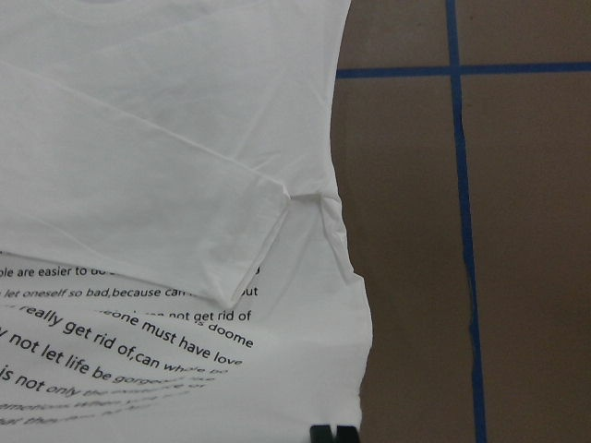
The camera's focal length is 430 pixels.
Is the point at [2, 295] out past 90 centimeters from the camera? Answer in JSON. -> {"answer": false}
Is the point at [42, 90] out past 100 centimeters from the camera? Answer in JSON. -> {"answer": false}
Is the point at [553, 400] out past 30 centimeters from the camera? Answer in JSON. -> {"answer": true}
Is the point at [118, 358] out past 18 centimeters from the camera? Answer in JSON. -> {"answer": true}
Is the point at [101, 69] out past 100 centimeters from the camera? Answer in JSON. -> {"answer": false}
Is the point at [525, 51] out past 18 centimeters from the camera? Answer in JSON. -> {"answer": true}
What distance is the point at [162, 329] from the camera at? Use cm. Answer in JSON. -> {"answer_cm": 36.5}
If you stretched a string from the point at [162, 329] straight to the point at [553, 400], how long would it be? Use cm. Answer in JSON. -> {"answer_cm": 35.6}
